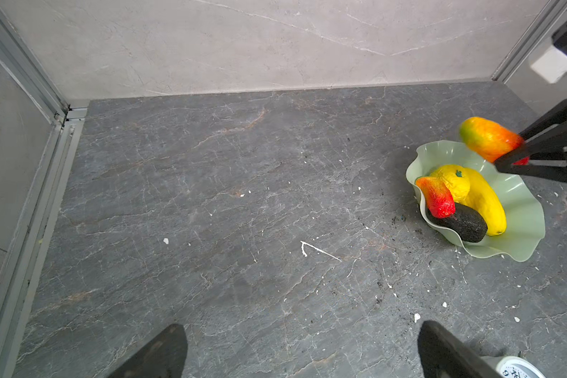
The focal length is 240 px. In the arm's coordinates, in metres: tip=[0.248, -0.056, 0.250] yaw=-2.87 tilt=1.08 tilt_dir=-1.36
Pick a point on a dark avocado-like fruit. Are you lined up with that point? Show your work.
Dark avocado-like fruit: pixel (465, 221)
Going straight down, the gripper lands at: (279, 370)
Gap right in the picture ≈ 0.284 m
Gap up in the picture ≈ 0.180 m
Picture right, in the arm's axes = (cos(yaw), sin(yaw)) = (cos(-2.87), sin(-2.87)) = (-0.963, -0.268)
Picture up, in the arm's axes = (-sin(yaw), cos(yaw)) = (0.268, -0.963)
Move = gap right × picture right + gap up × picture up = 0.284 × (-0.963, -0.268) + 0.180 × (0.268, -0.963) = (-0.225, -0.249) m
Target = tip + move = (0.248, -0.056) + (-0.225, -0.249) = (0.023, -0.305) m
Length of the move = √((-0.225)² + (-0.249)²) = 0.336 m
Lined up (within 0.02 m)? 0.336 ≥ 0.02, so no
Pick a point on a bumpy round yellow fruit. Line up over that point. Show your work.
Bumpy round yellow fruit: pixel (451, 173)
Going straight down, the gripper lands at: (279, 370)
Gap right in the picture ≈ 0.283 m
Gap up in the picture ≈ 0.264 m
Picture right, in the arm's axes = (cos(yaw), sin(yaw)) = (cos(-2.87), sin(-2.87)) = (-0.963, -0.268)
Picture up, in the arm's axes = (-sin(yaw), cos(yaw)) = (0.268, -0.963)
Move = gap right × picture right + gap up × picture up = 0.283 × (-0.963, -0.268) + 0.264 × (0.268, -0.963) = (-0.202, -0.330) m
Target = tip + move = (0.248, -0.056) + (-0.202, -0.330) = (0.046, -0.386) m
Length of the move = √((-0.202)² + (-0.330)²) = 0.387 m
Lined up to begin with (within 0.02 m)? 0.387 ≥ 0.02, so no
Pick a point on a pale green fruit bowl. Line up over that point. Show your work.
Pale green fruit bowl: pixel (515, 243)
Going straight down, the gripper lands at: (279, 370)
Gap right in the picture ≈ 0.357 m
Gap up in the picture ≈ 0.149 m
Picture right, in the arm's axes = (cos(yaw), sin(yaw)) = (cos(-2.87), sin(-2.87)) = (-0.963, -0.268)
Picture up, in the arm's axes = (-sin(yaw), cos(yaw)) = (0.268, -0.963)
Move = gap right × picture right + gap up × picture up = 0.357 × (-0.963, -0.268) + 0.149 × (0.268, -0.963) = (-0.304, -0.239) m
Target = tip + move = (0.248, -0.056) + (-0.304, -0.239) = (-0.056, -0.295) m
Length of the move = √((-0.304)² + (-0.239)²) = 0.387 m
Lined up to begin with (within 0.02 m)? 0.387 ≥ 0.02, so no
